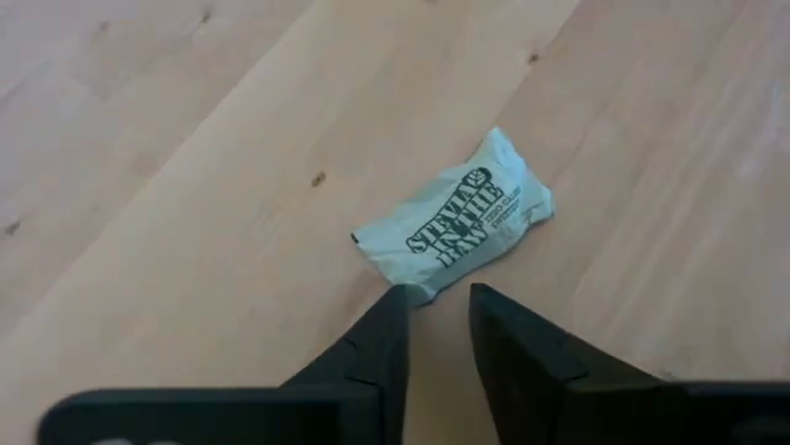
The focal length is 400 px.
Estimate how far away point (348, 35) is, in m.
0.154
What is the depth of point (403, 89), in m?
0.141
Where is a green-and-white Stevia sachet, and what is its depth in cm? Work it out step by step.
Pixel: (462, 223)
Edges: (384, 275), (527, 169)
Size in the image = sqrt((527 - 384)^2 + (275 - 169)^2) = 178 px
Physical size: about 5.3 cm
Depth = focal length * physical size / size in the image = 400 * 5.3 / 178 = 11.9 cm
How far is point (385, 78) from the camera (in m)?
0.144
